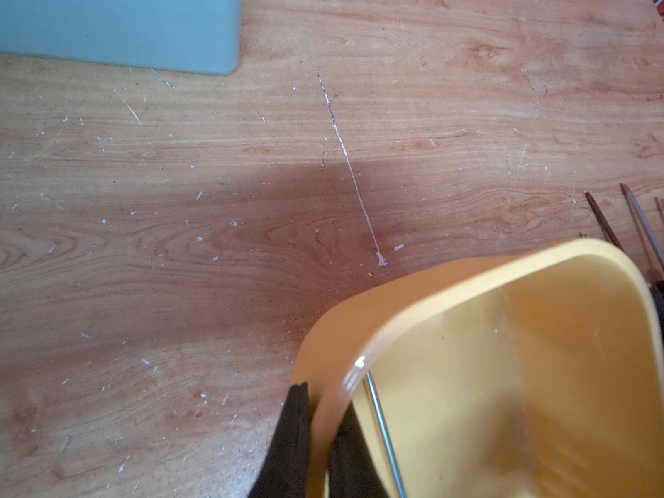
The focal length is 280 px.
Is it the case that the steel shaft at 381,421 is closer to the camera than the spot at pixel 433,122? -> yes
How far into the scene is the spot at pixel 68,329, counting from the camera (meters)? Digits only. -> 0.162
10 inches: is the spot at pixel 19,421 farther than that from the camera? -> no
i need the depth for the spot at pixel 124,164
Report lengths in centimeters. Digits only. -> 19.1
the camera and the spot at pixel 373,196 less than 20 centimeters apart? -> no
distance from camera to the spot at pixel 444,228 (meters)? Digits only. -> 0.256
